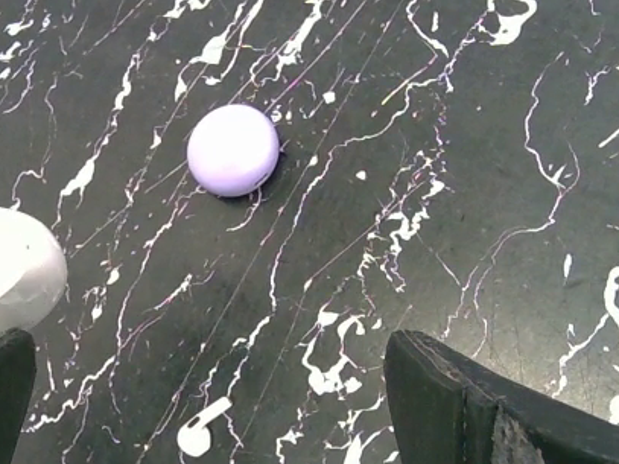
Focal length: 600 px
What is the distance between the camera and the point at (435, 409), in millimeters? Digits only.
115
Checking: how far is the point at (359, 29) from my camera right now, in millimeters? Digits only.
333
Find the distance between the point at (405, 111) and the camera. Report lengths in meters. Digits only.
0.312
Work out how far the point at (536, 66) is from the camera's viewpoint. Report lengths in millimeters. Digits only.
303
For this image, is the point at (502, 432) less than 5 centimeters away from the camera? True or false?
False.
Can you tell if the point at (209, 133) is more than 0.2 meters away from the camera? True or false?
True.
